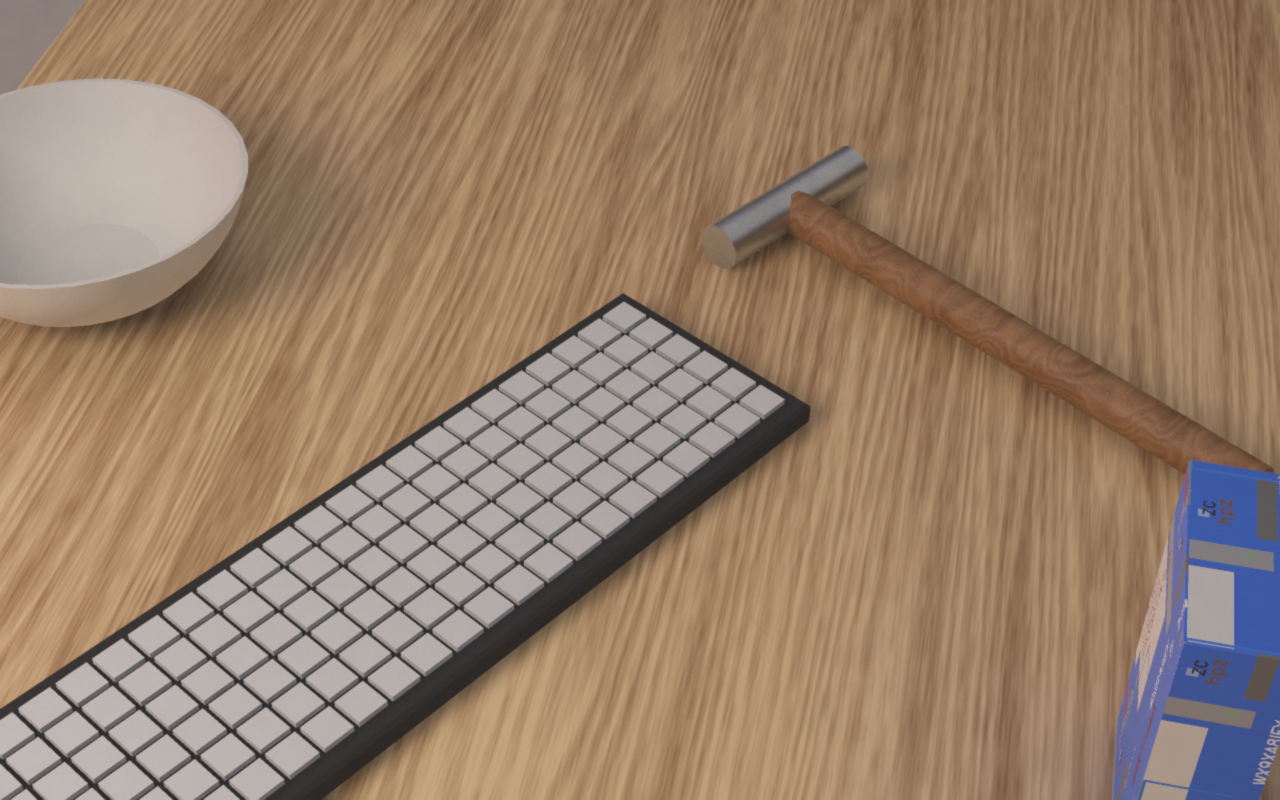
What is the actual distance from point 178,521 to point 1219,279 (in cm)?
57.6

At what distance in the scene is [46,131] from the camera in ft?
3.696

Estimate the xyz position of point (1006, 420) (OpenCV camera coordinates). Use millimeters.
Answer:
(187, 10, 1020)

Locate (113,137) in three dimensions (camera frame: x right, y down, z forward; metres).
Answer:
(-0.298, -0.149, 1.133)

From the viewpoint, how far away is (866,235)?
109.1 centimetres

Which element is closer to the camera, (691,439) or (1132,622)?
(1132,622)

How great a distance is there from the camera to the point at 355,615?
35.21 inches

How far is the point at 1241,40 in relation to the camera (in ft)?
4.229

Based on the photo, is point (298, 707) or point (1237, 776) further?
point (298, 707)

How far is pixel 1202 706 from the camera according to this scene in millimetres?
718

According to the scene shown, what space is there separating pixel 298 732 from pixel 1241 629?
1.280 feet

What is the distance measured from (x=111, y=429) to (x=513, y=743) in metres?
0.288

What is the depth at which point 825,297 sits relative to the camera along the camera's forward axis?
3.579ft

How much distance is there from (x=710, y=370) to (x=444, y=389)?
13.8 centimetres

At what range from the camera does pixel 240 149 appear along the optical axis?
1076 millimetres

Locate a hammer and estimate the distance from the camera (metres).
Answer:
(958, 309), 1.051 metres

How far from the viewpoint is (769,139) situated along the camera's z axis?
3.939ft

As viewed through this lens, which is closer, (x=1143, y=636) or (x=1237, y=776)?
(x=1237, y=776)

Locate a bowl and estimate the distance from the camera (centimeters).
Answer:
(110,197), 113.3 centimeters
